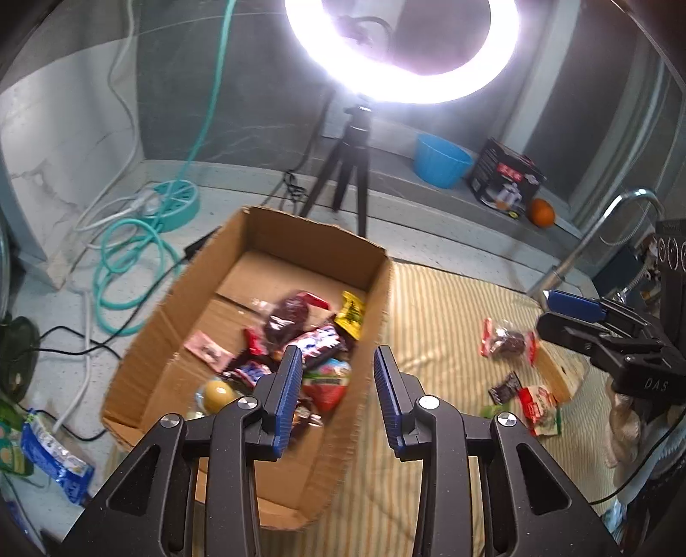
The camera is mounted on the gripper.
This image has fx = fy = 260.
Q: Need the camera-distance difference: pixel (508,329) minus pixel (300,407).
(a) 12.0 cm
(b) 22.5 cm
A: a
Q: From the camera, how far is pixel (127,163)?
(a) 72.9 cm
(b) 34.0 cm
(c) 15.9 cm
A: b
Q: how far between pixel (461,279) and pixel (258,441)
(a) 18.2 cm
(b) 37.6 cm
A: b
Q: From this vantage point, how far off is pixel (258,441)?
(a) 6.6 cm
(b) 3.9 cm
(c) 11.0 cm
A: a
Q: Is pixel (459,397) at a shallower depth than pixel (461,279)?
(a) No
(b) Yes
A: b
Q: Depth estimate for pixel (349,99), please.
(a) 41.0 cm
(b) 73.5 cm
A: a
